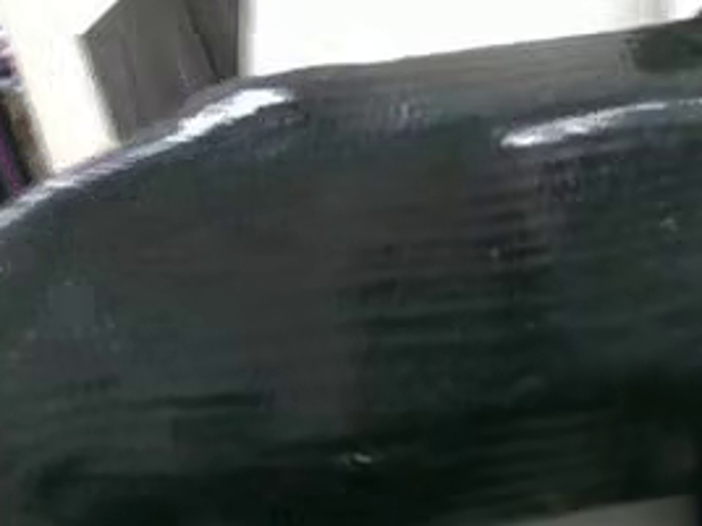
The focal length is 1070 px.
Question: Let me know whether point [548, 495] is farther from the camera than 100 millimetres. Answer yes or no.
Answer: no

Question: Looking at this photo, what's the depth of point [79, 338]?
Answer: 55 millimetres

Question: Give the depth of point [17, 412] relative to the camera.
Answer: 55 millimetres

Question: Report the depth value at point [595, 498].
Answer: 63 millimetres

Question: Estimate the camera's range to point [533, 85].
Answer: 56 millimetres

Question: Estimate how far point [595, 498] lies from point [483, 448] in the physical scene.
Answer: 12 millimetres

